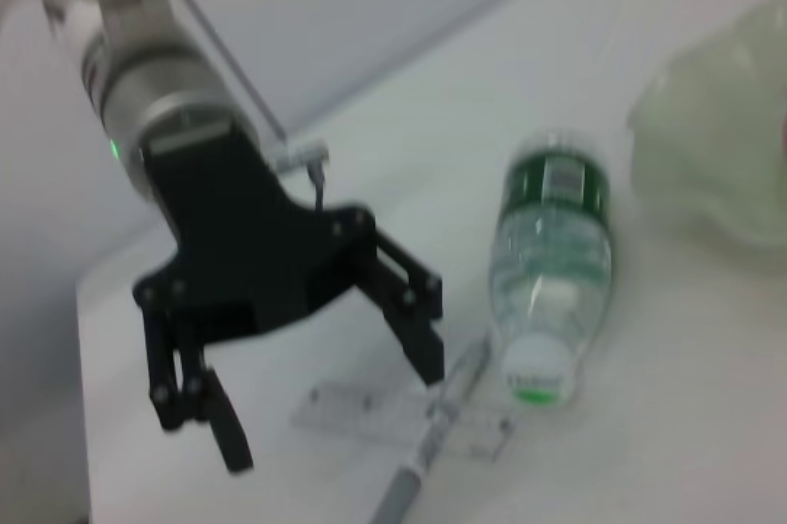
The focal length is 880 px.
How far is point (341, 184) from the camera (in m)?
0.723
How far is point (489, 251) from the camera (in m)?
0.542
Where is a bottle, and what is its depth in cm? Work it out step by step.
Pixel: (552, 252)
Edge pixels: (490, 267), (611, 267)
Size in the image = 611 - 490 = 121 px
Physical size: about 5.9 cm
Depth = focal length * physical size / size in the image = 880 * 5.9 / 121 = 42.9 cm
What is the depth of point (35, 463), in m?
0.913
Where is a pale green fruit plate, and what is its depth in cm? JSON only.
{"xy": [710, 162], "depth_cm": 45.4}
